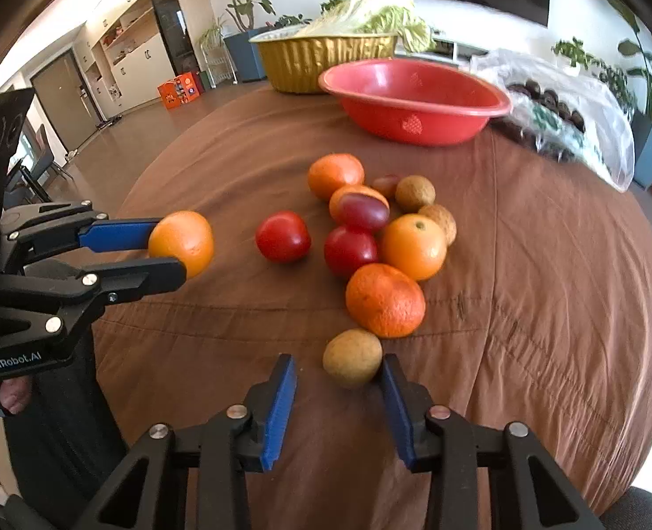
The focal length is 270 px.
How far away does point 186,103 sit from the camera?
7.089ft

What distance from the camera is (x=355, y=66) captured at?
26.2 cm

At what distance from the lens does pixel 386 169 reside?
210 millimetres

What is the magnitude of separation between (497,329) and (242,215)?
18.7cm

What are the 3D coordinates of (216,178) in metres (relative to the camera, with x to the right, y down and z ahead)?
(-0.105, -0.085, 0.238)

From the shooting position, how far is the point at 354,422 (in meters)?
0.11

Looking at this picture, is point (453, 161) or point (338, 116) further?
point (338, 116)

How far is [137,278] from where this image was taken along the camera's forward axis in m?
0.10

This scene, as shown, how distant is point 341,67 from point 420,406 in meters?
0.33

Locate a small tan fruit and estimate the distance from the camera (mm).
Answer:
[352, 358], 108 mm

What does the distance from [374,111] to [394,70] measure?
0.15 m

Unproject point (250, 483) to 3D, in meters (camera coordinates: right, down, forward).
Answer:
(-0.037, 0.101, 0.093)

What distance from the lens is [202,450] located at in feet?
0.19

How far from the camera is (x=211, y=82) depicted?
222.0cm

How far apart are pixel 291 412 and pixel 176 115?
2.76 metres

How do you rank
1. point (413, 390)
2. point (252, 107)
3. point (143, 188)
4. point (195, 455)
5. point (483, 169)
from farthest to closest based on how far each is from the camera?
point (252, 107), point (143, 188), point (483, 169), point (413, 390), point (195, 455)

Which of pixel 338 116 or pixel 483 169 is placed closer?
pixel 483 169

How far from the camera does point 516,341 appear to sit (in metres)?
0.12
